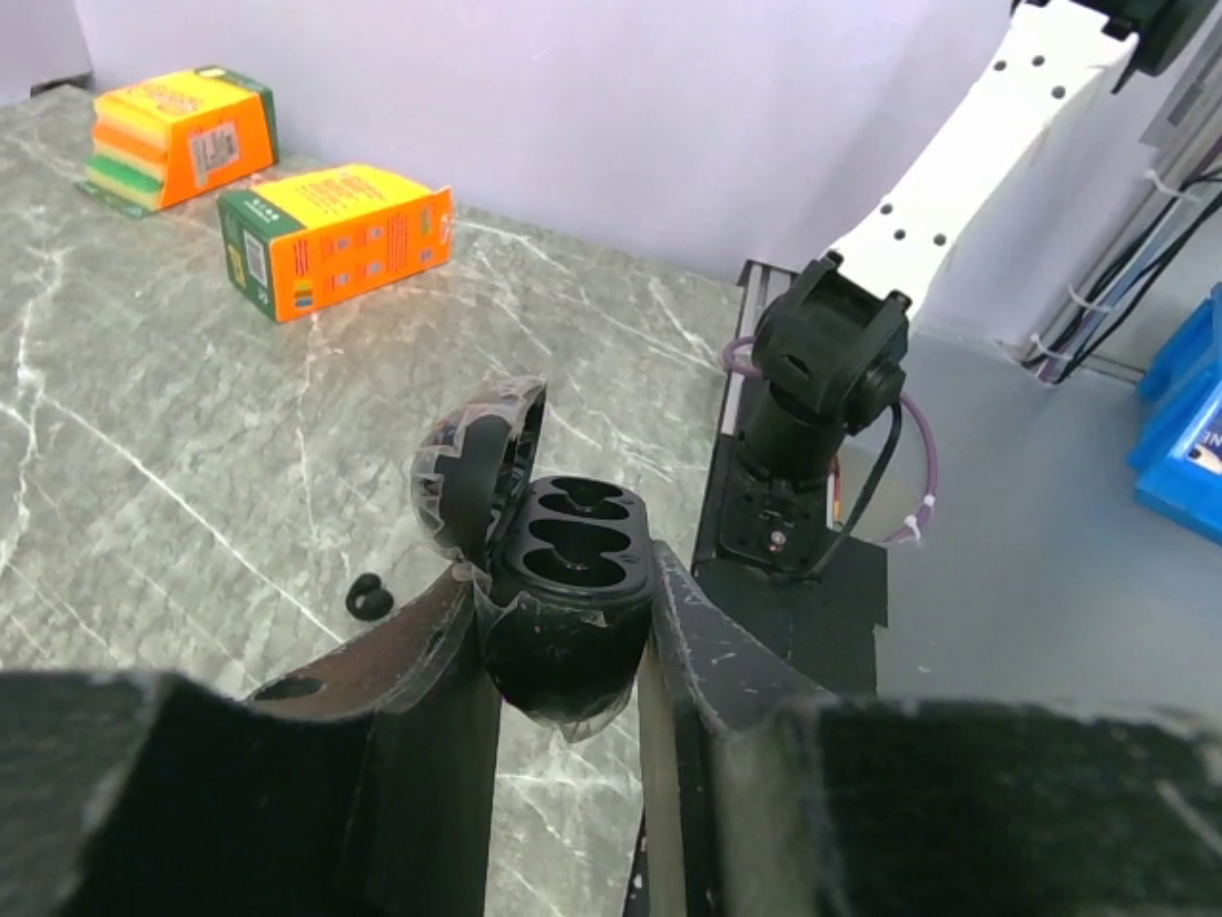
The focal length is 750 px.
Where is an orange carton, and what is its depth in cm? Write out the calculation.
Position in the image: (325, 237)
Opposite edges: (228, 261), (450, 215)
Apparent size = √((450 - 228)² + (261 - 215)²) = 227 px
Physical size ≈ 17.2 cm
Distance from the camera = focal length · physical size / apparent size = 750 · 17.2 / 227 = 56.8 cm
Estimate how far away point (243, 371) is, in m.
0.504
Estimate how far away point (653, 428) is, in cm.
54.7
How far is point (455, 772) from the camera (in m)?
0.093
